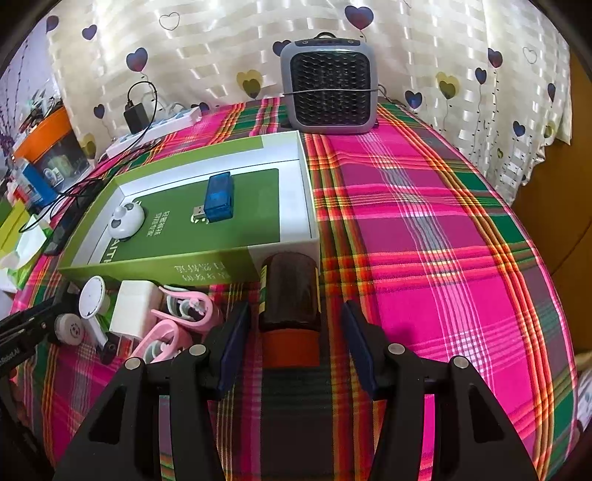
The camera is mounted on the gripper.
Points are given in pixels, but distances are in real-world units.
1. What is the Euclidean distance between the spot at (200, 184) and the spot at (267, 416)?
Approximately 21.8 centimeters.
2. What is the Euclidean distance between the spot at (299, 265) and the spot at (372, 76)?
Approximately 24.5 centimeters.
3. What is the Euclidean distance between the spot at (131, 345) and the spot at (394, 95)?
Approximately 61.3 centimeters.
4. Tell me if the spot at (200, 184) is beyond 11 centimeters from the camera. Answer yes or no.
yes
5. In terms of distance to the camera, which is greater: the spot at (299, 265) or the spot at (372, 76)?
I think the spot at (372, 76).
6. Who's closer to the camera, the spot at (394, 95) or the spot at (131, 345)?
Going with the spot at (131, 345).
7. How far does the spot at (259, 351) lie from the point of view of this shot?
11.5 centimeters from the camera.
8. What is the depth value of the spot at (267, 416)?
Somewhere near 9.2 centimeters.
